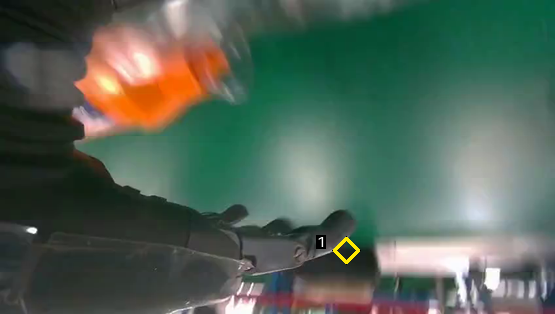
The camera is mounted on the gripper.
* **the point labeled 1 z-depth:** 29.5 inches
